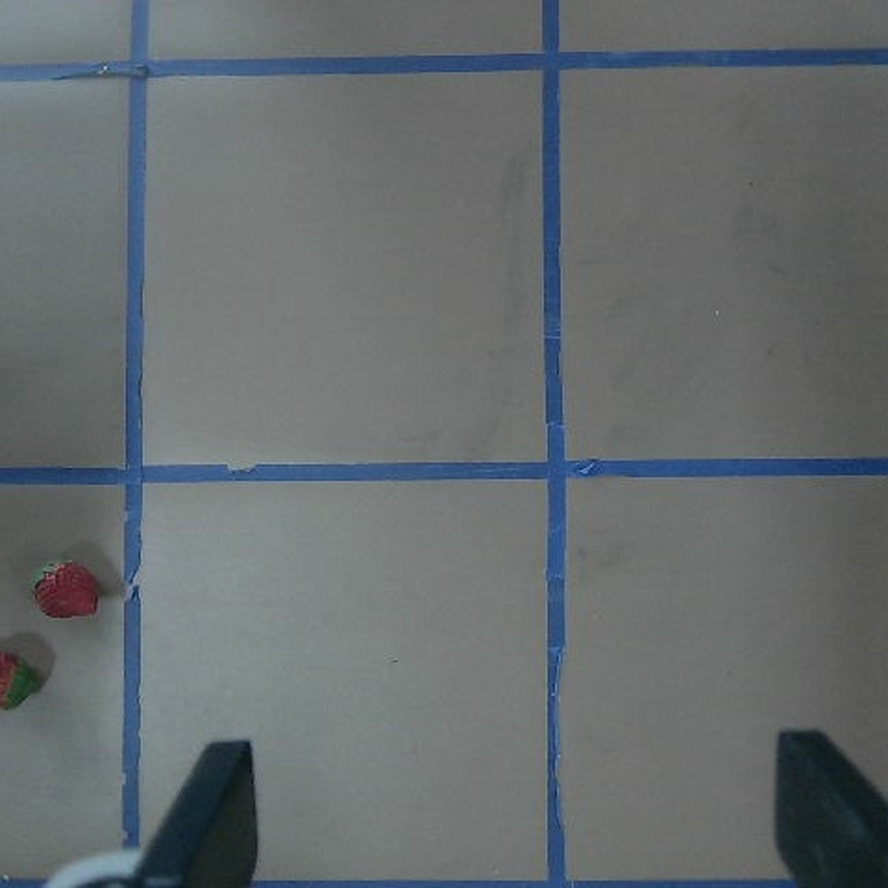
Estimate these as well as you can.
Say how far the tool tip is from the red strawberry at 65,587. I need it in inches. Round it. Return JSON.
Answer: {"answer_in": 15}
